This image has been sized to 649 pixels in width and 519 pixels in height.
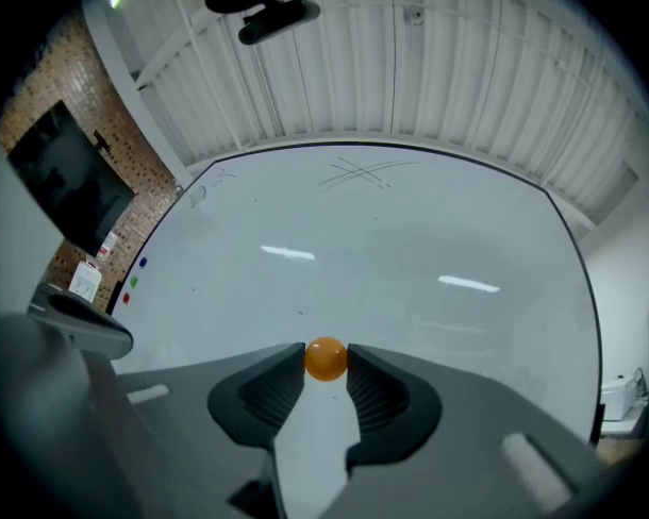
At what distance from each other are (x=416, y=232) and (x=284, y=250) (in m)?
0.20

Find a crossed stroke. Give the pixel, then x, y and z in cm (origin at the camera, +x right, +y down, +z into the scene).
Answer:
[359,173], at (7.2, -18.2, 31.3)

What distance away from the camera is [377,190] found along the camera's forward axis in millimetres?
276

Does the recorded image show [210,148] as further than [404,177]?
Yes

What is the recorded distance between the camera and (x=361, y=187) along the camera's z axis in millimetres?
287

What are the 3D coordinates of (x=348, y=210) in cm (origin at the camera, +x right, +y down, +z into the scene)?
(4.0, -8.3, 26.0)

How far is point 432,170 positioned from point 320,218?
282 mm

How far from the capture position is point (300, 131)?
4.995 ft

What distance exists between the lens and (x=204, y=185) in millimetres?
443

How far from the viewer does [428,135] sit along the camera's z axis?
122.7cm

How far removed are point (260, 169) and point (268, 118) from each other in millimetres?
1749

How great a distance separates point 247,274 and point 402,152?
1.482ft

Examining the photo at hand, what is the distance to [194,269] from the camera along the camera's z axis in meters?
0.25

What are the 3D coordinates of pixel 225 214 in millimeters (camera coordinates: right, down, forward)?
(-222, -101, 321)

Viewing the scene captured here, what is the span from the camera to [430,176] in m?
0.28

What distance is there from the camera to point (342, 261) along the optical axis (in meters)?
0.21

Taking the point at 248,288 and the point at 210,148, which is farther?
the point at 210,148

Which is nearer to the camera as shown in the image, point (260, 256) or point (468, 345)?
point (468, 345)
